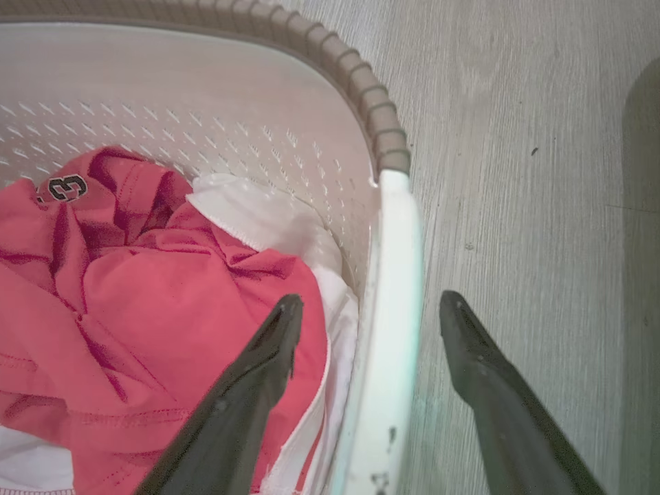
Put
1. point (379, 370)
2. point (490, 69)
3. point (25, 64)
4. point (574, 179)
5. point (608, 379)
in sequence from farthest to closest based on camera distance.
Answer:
point (490, 69)
point (574, 179)
point (608, 379)
point (25, 64)
point (379, 370)

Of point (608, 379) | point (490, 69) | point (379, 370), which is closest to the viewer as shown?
point (379, 370)

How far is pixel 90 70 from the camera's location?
0.166 metres

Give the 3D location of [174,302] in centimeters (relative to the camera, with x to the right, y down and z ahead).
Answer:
(-8.2, 3.0, 19.1)

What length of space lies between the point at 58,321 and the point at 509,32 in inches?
15.21

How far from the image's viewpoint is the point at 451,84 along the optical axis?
280 mm

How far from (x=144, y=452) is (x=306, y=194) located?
0.485ft

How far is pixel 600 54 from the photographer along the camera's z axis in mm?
260

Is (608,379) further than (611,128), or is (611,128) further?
(611,128)

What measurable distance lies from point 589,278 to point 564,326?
0.040 metres

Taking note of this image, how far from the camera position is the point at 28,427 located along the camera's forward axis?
18.4 centimetres

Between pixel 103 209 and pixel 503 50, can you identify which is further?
pixel 503 50

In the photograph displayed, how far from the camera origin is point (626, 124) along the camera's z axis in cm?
24.0

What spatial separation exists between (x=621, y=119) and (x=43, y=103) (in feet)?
1.261

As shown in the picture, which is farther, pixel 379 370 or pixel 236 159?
pixel 236 159

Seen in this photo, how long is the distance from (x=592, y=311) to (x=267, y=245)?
0.218m

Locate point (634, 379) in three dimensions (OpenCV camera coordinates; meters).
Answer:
(0.194, 0.085, 0.195)

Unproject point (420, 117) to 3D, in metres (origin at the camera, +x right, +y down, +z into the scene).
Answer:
(0.076, -0.109, 0.277)

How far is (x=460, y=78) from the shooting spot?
0.280m

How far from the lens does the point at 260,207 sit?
204 mm

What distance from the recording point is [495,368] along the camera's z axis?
7.5 centimetres

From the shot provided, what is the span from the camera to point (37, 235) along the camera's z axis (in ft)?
0.649

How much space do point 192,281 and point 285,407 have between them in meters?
0.085
